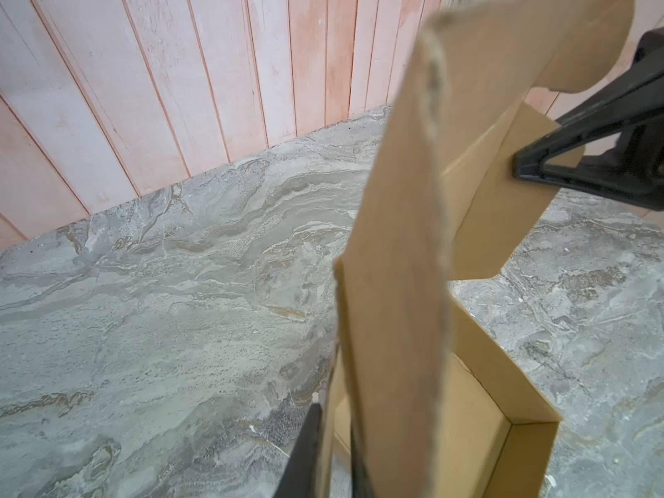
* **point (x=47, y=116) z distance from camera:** 32.2 centimetres
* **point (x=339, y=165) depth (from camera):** 50.6 centimetres
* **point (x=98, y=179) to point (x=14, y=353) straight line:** 21.2 centimetres
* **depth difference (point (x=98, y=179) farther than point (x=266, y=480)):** 15.2 centimetres
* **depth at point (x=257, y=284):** 34.9 centimetres
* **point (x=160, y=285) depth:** 33.8 centimetres
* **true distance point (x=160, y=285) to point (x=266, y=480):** 23.2 centimetres
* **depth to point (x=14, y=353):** 28.2 centimetres
